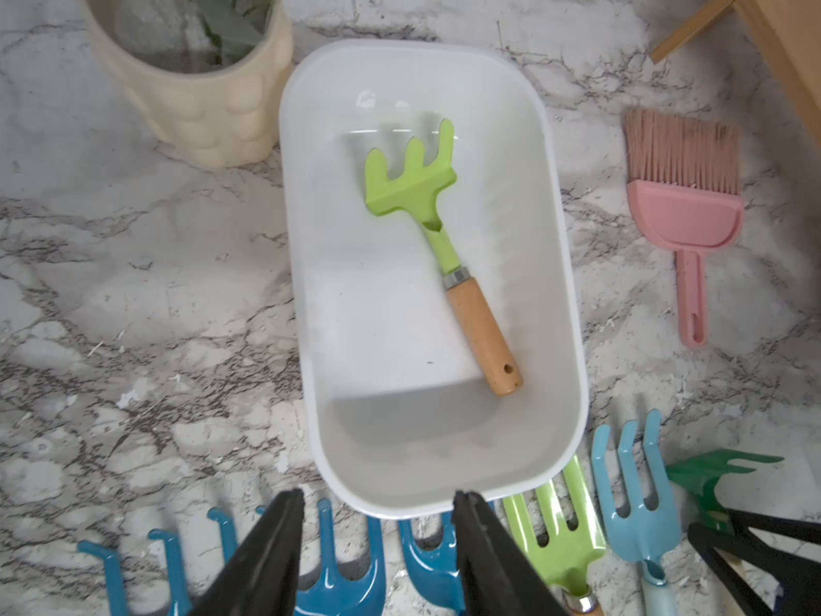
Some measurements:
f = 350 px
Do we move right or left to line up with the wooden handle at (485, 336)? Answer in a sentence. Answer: With the gripper as reference, the wooden handle at (485, 336) sits to the right.
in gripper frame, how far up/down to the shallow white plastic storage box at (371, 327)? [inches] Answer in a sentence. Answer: The TCP, moving up or down in the gripper frame to center on the shallow white plastic storage box at (371, 327), needs to go 1.3 inches down.
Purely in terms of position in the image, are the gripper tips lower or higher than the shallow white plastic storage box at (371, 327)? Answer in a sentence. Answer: The gripper tips are lower in the image.
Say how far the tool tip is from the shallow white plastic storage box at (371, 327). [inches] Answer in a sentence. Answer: The distance separating the shallow white plastic storage box at (371, 327) from the fingertips is 6.1 inches.
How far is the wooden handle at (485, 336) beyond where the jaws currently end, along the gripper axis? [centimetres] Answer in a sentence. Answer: In the gripper's forward direction, the gap from the tips to the wooden handle at (485, 336) measures 14.3 centimetres.
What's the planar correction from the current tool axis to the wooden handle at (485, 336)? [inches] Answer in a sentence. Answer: The in-plane displacement from the gripper axis to the wooden handle at (485, 336) amounts to 2.9 inches right and 1.4 inches down.
